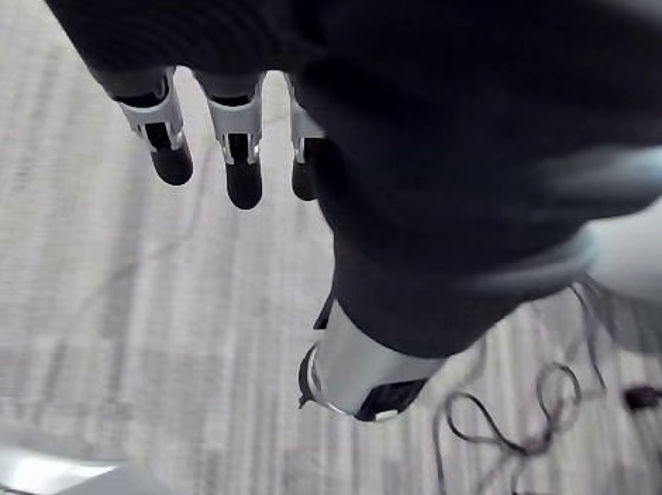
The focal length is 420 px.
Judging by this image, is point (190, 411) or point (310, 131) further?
point (190, 411)

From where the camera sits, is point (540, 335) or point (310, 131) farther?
point (540, 335)

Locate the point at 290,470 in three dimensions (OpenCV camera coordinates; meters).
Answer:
(-0.058, 0.319, 0.606)

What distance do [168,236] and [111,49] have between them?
537 mm

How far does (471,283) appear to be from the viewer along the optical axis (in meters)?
0.095

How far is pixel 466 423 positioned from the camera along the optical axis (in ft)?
2.640

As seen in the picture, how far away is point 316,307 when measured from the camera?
68.8 cm

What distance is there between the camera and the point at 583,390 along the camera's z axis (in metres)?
0.987

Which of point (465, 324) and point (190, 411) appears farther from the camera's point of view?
point (190, 411)

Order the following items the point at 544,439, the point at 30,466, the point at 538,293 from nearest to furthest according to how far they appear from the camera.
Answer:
the point at 538,293 → the point at 30,466 → the point at 544,439

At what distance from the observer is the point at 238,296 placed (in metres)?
0.622

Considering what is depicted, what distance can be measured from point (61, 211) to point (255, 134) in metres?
0.475

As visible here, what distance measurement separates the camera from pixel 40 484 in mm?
435

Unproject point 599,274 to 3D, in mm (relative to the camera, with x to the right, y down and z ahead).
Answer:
(649, 67, 1103)

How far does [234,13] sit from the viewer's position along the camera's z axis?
6.8 centimetres

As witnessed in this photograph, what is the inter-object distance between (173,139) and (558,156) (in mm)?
143

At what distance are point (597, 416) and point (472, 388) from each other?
1.225ft

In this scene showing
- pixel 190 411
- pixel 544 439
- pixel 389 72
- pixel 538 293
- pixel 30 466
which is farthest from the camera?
pixel 544 439

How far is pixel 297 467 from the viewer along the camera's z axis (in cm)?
61.3

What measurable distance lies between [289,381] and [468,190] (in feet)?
1.990

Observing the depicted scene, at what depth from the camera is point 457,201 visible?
76 millimetres

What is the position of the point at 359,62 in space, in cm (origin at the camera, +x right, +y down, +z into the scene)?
(0.4, -2.7, 6.3)

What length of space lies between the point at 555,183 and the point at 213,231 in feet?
1.940
